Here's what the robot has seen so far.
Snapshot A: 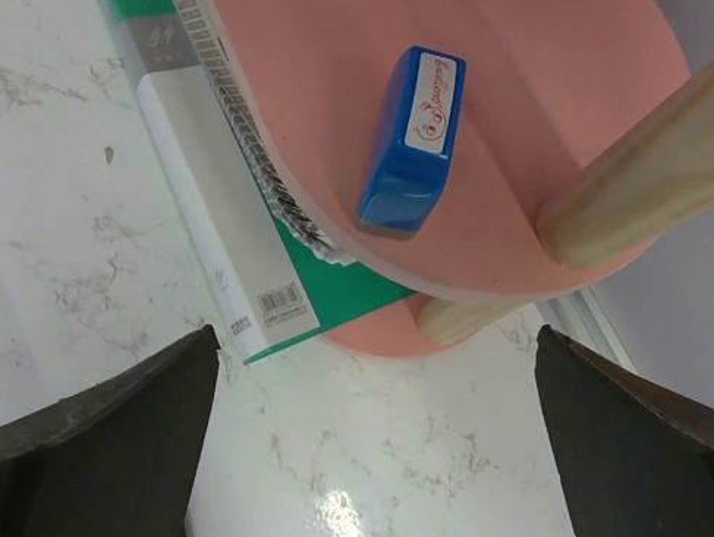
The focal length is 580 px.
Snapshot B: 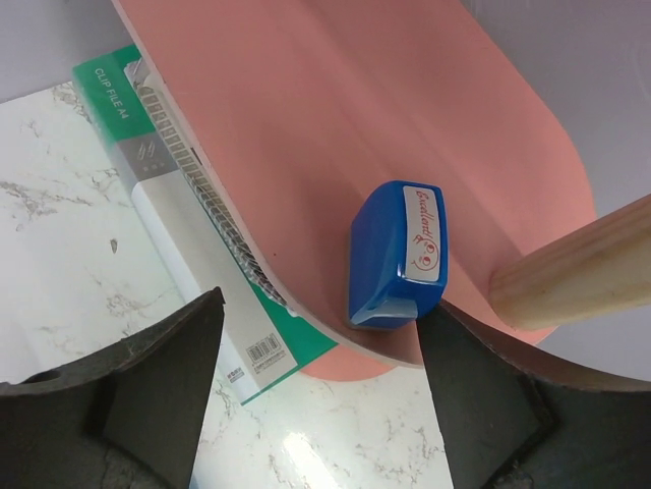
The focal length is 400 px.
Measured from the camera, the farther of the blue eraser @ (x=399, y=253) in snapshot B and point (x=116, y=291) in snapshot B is point (x=116, y=291) in snapshot B.
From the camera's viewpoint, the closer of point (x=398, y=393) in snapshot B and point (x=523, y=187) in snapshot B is point (x=523, y=187) in snapshot B.
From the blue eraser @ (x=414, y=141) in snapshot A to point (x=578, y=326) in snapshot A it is 322 mm.
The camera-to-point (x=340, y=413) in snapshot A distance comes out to 363 mm.
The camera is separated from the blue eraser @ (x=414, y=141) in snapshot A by 147 mm.
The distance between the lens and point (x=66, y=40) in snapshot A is 407 mm.
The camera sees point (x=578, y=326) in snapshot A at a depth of 421 mm.
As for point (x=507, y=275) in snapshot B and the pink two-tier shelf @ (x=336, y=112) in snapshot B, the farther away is the pink two-tier shelf @ (x=336, y=112) in snapshot B.
